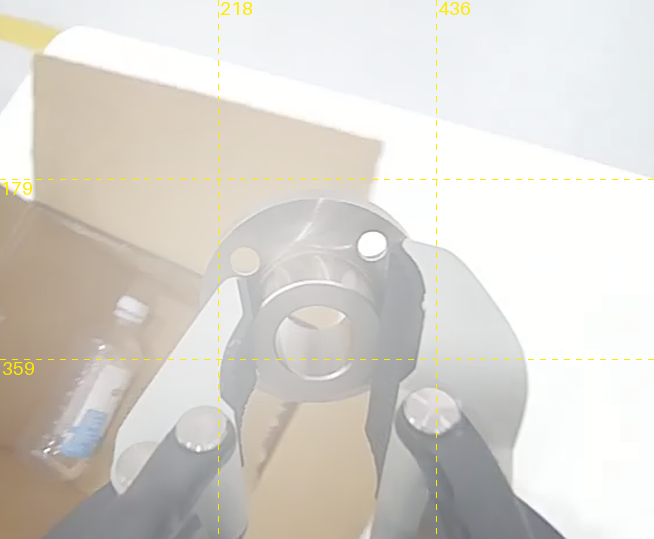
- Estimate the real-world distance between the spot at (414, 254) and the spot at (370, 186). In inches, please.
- It comes to 7.9 in.
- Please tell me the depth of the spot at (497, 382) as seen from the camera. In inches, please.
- Looks like 3.7 in.
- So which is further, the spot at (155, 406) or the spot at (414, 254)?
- The spot at (414, 254) is the farther one.
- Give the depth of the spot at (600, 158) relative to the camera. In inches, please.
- It's 44.9 in away.
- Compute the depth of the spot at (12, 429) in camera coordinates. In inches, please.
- About 20.5 in.
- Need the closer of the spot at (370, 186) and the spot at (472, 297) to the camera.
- The spot at (472, 297), by the look of it.
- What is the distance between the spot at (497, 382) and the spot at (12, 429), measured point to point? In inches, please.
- About 22.0 in, straight-line.
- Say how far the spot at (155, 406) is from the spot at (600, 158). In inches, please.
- Roughly 48.4 in in a straight line.
